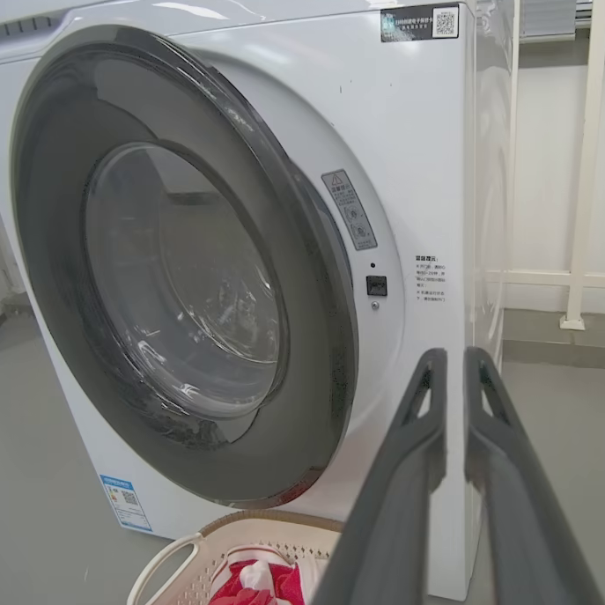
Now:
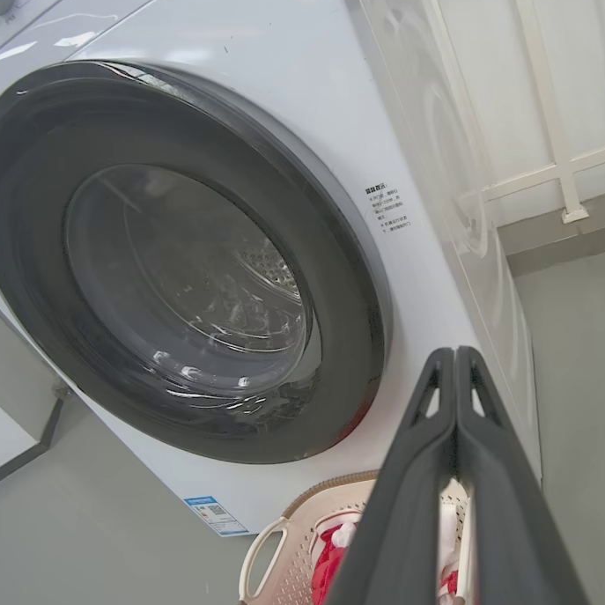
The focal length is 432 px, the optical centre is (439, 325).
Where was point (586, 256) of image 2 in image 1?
[571, 365]
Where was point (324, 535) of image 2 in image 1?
[233, 567]
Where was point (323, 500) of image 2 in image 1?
[244, 529]
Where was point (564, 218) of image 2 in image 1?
[561, 323]
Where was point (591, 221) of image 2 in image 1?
[585, 335]
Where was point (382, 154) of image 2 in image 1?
[443, 231]
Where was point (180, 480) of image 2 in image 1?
[103, 454]
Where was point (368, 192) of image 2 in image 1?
[417, 259]
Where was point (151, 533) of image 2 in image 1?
[46, 494]
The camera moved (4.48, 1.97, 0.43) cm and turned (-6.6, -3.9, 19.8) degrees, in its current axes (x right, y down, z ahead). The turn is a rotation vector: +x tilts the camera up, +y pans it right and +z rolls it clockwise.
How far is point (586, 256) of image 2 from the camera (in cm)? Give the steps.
Match in image 1: (571, 365)
Lens distortion: small
Without the rotation = (571, 365) rotated by (6.6, 3.9, -19.8) degrees = (601, 263)
Disparity in x = 601 - 586 = 15 px
Pixels from centre = 601 - 439 = 162 px
Depth = (focal length × move right - pixels from centre × move ahead) / disparity = (432 × 4.48 - 162 × 0.43) / 15 = (1935.36 - 69.66) / 15 = 1865.7 / 15 = 124.4 cm
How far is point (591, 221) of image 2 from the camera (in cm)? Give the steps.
Match in image 1: (585, 335)
Lens distortion: small
Without the rotation = (585, 335) rotated by (6.6, 3.9, -19.8) degrees = (606, 229)
Disparity in x = 606 - 591 = 15 px
Pixels from centre = 606 - 439 = 167 px
Depth = (focal length × move right - pixels from centre × move ahead) / disparity = (432 × 4.48 - 167 × 0.43) / 15 = (1935.36 - 71.81) / 15 = 1863.55 / 15 = 124.2 cm
